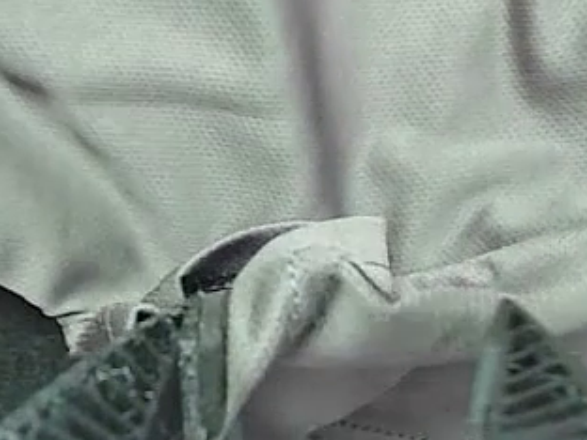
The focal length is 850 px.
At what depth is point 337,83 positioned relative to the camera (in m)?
0.168

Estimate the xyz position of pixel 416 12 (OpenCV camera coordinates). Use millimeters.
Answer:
(23, -40, 163)

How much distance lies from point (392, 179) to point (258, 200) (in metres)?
0.027

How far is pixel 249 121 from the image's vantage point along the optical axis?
16.7 centimetres

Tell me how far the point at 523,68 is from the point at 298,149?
4.6 cm

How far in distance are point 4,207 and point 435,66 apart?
3.56 inches

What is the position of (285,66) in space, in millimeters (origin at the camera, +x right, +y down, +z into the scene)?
(-2, -30, 165)

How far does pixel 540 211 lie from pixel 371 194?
1.27 inches

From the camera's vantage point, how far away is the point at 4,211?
17.1cm

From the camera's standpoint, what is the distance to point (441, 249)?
0.170 m

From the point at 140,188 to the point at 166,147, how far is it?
0.010 meters

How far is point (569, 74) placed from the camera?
6.58 inches

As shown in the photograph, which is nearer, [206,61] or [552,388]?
[552,388]

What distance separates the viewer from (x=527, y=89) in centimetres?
17.0

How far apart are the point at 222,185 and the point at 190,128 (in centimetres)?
1.3

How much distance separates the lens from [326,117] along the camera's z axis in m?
0.170

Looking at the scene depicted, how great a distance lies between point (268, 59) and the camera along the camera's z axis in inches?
6.45

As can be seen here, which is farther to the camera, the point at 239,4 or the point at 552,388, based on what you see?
the point at 239,4

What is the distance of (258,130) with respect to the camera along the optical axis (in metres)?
0.168

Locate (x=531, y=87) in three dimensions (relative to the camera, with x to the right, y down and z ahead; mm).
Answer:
(46, -26, 169)
